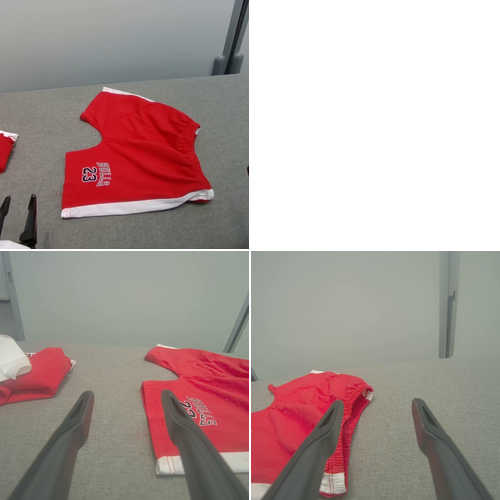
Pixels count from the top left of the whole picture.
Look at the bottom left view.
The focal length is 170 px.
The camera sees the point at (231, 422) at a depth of 245 mm.
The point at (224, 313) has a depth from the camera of 726 mm.
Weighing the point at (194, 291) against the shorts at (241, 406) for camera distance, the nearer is the shorts at (241, 406).
